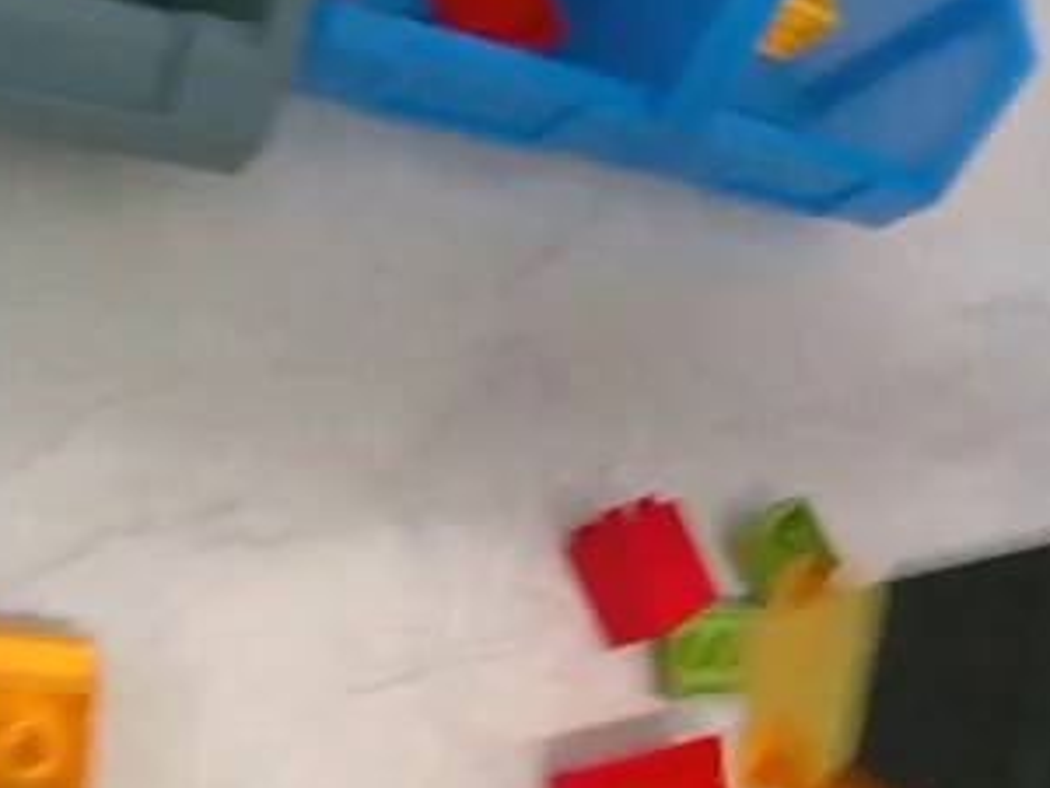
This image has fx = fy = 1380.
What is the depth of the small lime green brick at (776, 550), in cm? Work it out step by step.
True span ≈ 3.5 cm
Endpoints: (738, 569), (820, 529)
Span in pixels = √((820 − 738)² + (569 − 529)²) = 91 px
Distance = focal length × true span / span in pixels = 1380 × 3.5 / 91 = 53.1 cm
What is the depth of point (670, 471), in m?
0.52
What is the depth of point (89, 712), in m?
0.33
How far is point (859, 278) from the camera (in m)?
0.62
